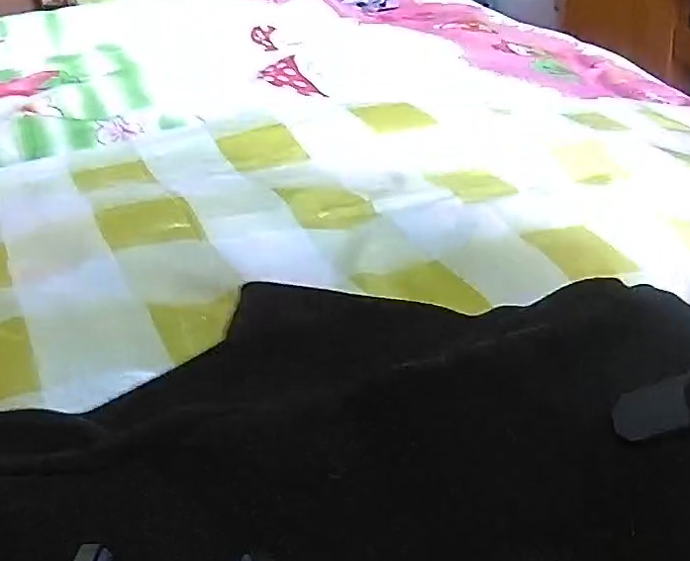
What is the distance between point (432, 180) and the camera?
0.49 metres

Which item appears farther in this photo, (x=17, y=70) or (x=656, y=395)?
(x=17, y=70)

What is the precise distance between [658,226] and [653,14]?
1227 millimetres

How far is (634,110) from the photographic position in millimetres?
738

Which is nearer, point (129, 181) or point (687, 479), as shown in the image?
point (687, 479)

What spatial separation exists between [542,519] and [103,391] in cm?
16.7

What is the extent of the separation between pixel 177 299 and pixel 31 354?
0.08 m

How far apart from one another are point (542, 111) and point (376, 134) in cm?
19.8

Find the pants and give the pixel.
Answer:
(369,479)

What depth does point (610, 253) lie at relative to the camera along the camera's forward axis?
0.42 meters

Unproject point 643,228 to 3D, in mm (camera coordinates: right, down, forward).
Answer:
(200, -40, 461)

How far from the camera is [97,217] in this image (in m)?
0.41

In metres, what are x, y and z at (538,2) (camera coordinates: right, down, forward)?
(0.678, -0.931, 2.300)

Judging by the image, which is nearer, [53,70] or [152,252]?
[152,252]

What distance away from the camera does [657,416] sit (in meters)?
0.22

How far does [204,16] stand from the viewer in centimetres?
93.1

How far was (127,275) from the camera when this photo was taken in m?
0.35

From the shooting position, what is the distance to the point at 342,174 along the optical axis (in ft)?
1.63
